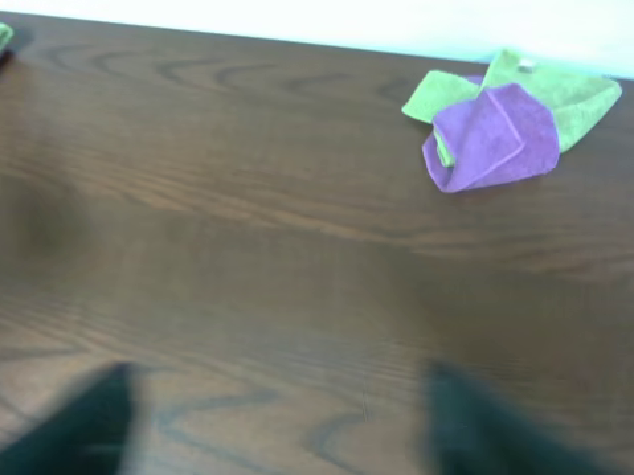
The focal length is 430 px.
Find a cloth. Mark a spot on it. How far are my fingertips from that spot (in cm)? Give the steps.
Where the fingertips would meet: at (273, 392), depth ≈ 9.5 cm
Cloth: at (494, 129), depth ≈ 50.1 cm
Forward = object depth − fingertip depth = 50.1 − 9.5 = 40.6 cm
Right of the fingertips ≈ 25.9 cm
Down from the fingertips ≈ -15.9 cm
Total distance = √(forward² + right² + down²) = √(40.6² + 25.9² + (-15.9)²) = 50.7 cm
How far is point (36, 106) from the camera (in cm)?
62.1
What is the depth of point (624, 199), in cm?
49.8
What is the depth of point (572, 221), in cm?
48.4
